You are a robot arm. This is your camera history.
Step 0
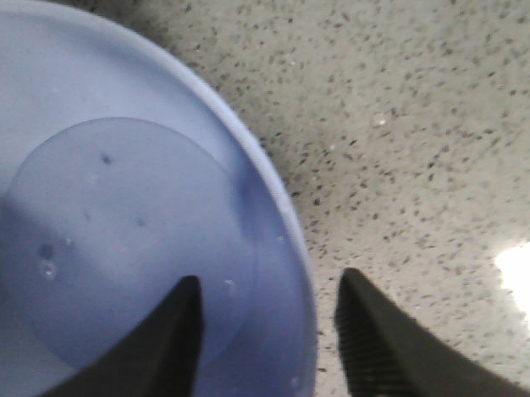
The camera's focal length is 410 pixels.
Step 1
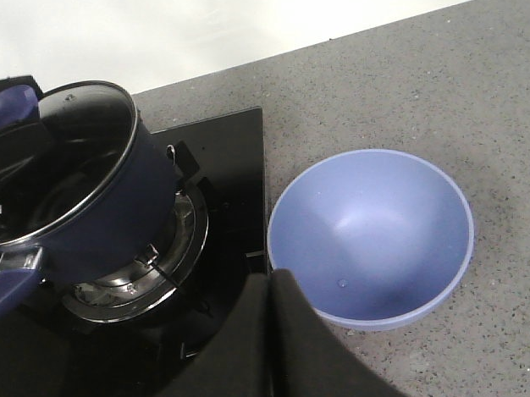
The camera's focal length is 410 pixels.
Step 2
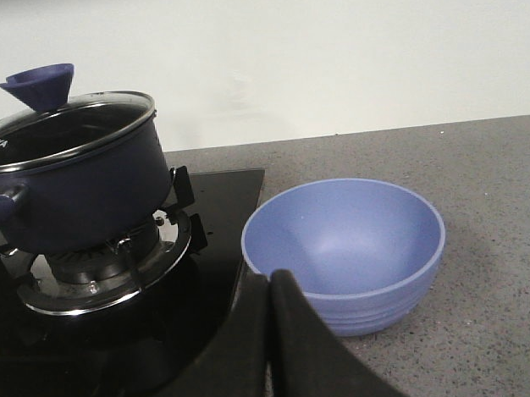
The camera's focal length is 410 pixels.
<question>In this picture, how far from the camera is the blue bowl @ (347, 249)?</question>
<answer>Roughly 37.1 centimetres from the viewpoint.</answer>
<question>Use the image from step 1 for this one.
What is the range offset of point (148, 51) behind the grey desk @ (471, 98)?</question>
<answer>Approximately 12.6 centimetres.</answer>
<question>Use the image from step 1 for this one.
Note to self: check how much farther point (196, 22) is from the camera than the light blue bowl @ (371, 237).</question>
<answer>I'd say 17.6 centimetres.</answer>
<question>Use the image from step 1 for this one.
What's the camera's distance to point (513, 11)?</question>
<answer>The depth is 50.3 centimetres.</answer>
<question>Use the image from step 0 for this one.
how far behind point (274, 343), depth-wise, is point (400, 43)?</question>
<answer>2.9 centimetres behind.</answer>
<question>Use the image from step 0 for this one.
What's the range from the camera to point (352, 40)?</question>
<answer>15.5 centimetres from the camera.</answer>
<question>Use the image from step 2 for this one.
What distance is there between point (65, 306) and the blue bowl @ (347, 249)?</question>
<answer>approx 25.7 centimetres</answer>
